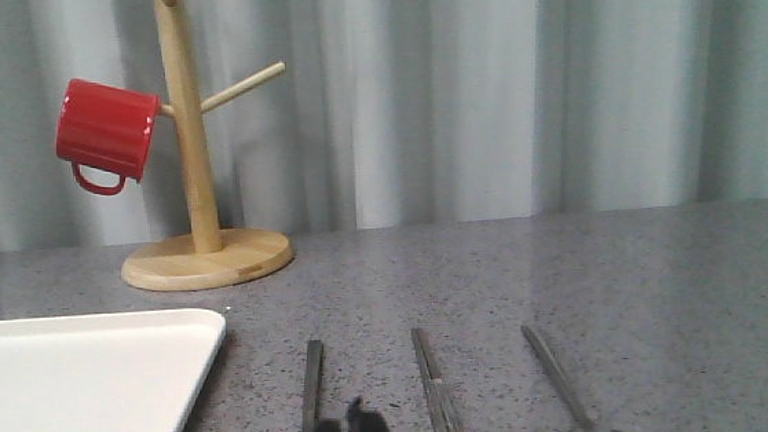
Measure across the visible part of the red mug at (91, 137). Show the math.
Actual size: about 6.8 cm
Opposite edges: (58, 130), (148, 149)
Size in pixels = sqrt((148 - 58)^2 + (149 - 130)^2) = 92 px
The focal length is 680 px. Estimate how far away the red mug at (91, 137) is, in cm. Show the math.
Distance = focal length * actual size / size in pixels = 680 * 6.8 / 92 = 50.3 cm
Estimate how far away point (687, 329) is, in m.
0.406
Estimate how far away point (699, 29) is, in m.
0.609
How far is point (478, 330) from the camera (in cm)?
42.7
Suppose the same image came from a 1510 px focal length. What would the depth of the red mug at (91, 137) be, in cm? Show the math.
Distance = focal length * actual size / size in pixels = 1510 * 6.8 / 92 = 111.6 cm
